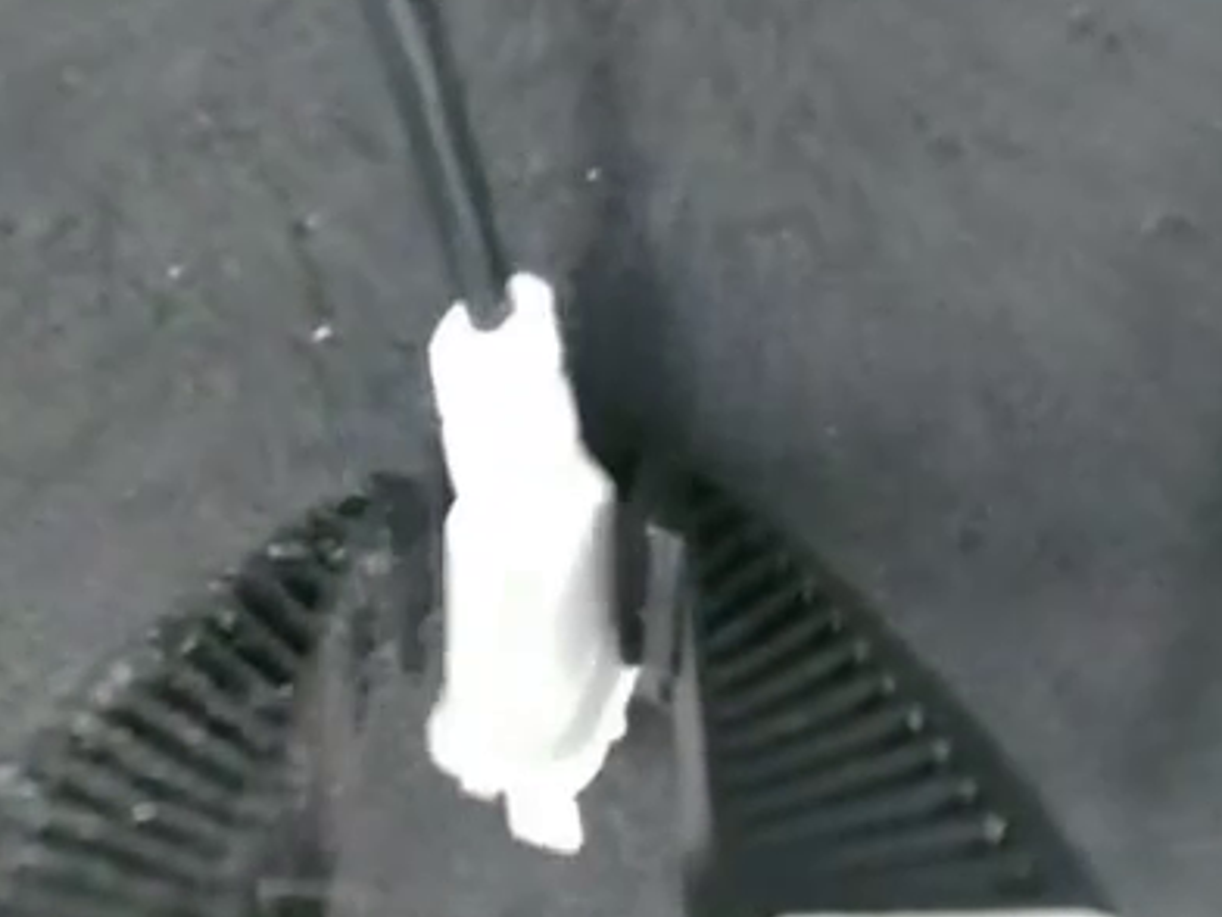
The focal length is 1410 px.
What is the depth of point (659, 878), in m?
0.148
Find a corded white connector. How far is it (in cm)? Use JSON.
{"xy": [537, 681], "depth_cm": 11.9}
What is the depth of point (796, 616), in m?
0.106
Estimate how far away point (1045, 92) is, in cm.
10.4
